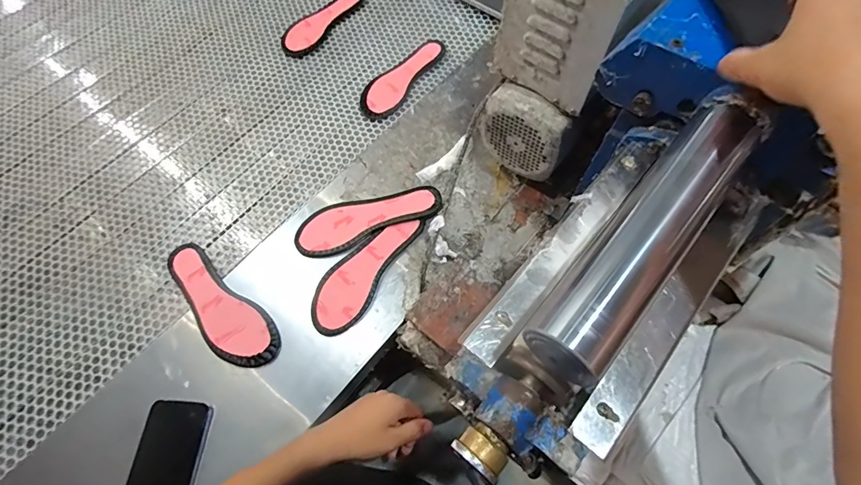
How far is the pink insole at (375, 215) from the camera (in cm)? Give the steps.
Edges: (295, 245), (436, 189)
Physical span ≈ 24.0 cm
Apparent span = sqrt((436 - 295)^2 + (245 - 189)^2) = 152 px
Focal length ≈ 420 px
Depth = focal length * physical span / apparent span = 420 * 24.0 / 152 = 66.3 cm
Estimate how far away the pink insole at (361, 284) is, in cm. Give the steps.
Edges: (404, 222), (324, 335)
Physical span ≈ 20.9 cm
Apparent span = sqrt((404 - 324)^2 + (335 - 222)^2) = 138 px
Depth = focal length * physical span / apparent span = 420 * 20.9 / 138 = 63.6 cm
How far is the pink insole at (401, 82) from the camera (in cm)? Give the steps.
Edges: (364, 115), (439, 40)
Physical span ≈ 21.0 cm
Apparent span = sqrt((439 - 364)^2 + (115 - 40)^2) = 106 px
Depth = focal length * physical span / apparent span = 420 * 21.0 / 106 = 83.2 cm
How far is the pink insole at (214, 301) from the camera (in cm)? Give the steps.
Edges: (167, 258), (272, 361)
Physical span ≈ 21.2 cm
Apparent span = sqrt((272 - 167)^2 + (361 - 258)^2) = 147 px
Depth = focal length * physical span / apparent span = 420 * 21.2 / 147 = 60.6 cm
